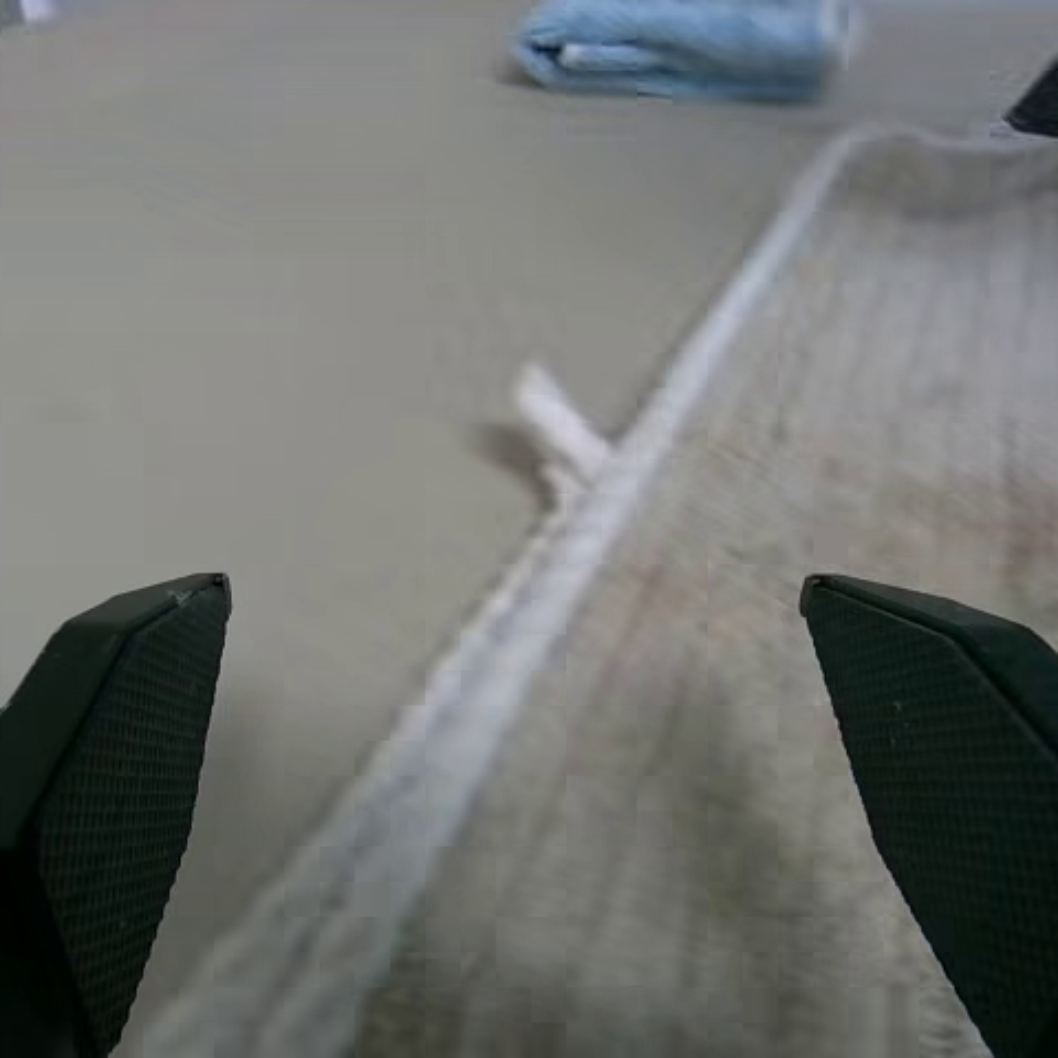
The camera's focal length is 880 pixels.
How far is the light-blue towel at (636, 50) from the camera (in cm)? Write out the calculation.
Real size ≈ 16.4 cm
Edges: (514, 50), (843, 50)
Size in pixels = 843 - 514 = 329 px
Depth = focal length · real size / size in pixels = 880 · 16.4 / 329 = 43.9 cm
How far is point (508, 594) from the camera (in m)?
0.173
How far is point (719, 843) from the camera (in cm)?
12.9
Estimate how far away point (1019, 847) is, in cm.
6.6
